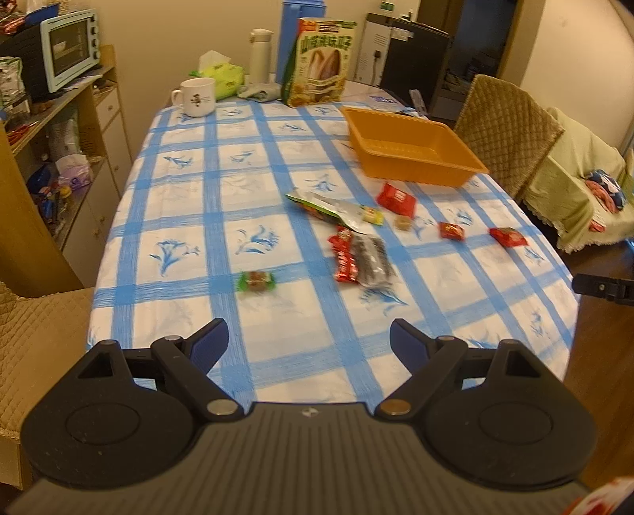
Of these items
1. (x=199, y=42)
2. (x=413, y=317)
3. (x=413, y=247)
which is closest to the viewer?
(x=413, y=317)

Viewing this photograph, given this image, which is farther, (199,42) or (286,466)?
(199,42)

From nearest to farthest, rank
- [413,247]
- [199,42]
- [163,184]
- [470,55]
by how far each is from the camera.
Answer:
[413,247] → [163,184] → [199,42] → [470,55]

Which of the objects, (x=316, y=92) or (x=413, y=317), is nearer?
(x=413, y=317)

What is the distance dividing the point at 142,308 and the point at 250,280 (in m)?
0.130

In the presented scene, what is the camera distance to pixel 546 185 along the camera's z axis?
60.93 inches

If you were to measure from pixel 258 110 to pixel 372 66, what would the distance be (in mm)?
788

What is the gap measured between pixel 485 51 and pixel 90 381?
17.146 feet

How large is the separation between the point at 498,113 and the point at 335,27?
73.0 centimetres

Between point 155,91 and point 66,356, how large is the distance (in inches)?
49.75

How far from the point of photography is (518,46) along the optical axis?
1.346 m

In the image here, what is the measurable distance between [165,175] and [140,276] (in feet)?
0.724

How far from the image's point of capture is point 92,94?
2.676 feet

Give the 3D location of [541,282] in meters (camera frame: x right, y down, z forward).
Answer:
(0.408, 0.056, 0.398)

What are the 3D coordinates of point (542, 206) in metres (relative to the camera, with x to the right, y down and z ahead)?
(1.673, -0.316, 1.620)

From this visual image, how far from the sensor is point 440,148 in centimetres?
63.2

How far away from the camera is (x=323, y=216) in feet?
1.348

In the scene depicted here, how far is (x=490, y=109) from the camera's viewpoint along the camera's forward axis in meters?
0.912

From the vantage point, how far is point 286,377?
0.870 feet

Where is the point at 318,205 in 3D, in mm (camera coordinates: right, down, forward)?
(13, -64, 409)

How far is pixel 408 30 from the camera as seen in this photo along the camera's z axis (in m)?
0.926

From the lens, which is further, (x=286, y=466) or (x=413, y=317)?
(x=413, y=317)

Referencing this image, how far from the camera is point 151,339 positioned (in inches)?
10.57
